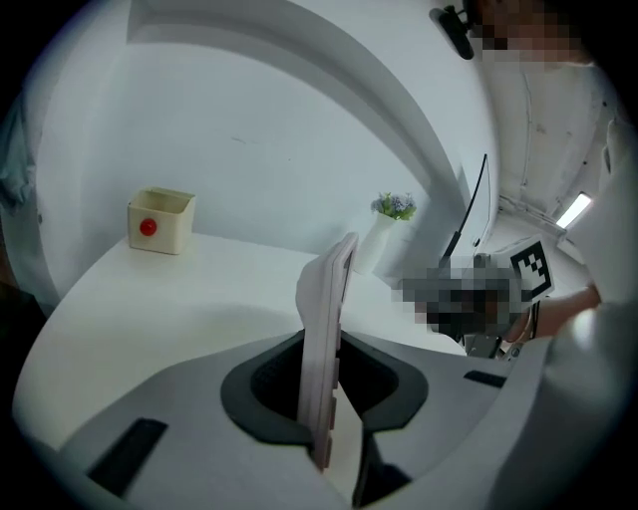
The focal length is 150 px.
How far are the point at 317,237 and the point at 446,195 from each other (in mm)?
1245

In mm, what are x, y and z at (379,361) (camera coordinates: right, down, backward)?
(29, 52, -62)

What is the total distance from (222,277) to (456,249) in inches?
44.61

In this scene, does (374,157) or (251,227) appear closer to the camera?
(251,227)

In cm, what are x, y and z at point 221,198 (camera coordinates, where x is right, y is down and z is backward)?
(-31.8, -18.2, -42.4)

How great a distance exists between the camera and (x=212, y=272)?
0.252 m

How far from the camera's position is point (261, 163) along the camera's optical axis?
1.417 feet

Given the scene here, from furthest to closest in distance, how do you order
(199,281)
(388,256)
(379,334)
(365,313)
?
(388,256) → (365,313) → (379,334) → (199,281)

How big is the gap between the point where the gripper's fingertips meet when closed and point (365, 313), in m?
0.271

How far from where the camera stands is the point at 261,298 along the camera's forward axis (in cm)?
25.7

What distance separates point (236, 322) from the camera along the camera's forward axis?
0.190 meters

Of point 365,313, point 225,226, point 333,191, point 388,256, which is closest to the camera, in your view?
point 365,313

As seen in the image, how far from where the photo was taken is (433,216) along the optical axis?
104.6 centimetres

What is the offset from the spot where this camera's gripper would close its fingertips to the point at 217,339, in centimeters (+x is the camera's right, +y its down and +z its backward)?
(-13.6, 5.4, -4.3)

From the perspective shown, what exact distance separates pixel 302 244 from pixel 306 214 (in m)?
0.129

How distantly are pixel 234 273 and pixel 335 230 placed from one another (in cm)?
49.2

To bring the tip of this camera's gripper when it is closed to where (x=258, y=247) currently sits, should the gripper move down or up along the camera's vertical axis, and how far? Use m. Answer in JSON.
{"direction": "up", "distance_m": 0.074}

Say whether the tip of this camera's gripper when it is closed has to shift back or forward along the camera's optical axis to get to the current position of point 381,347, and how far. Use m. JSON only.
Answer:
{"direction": "back", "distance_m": 0.033}

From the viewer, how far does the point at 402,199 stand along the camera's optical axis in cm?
44.9

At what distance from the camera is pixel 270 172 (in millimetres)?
458

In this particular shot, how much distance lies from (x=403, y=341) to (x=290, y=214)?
53.6 centimetres

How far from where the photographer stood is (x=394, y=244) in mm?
943

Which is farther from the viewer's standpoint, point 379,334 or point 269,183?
point 269,183

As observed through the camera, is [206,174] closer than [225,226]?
Yes

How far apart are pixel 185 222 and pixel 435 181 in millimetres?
1363

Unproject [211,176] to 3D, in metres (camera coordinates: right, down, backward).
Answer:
(-0.336, -0.243, -0.380)

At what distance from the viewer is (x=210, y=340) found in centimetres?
14.7
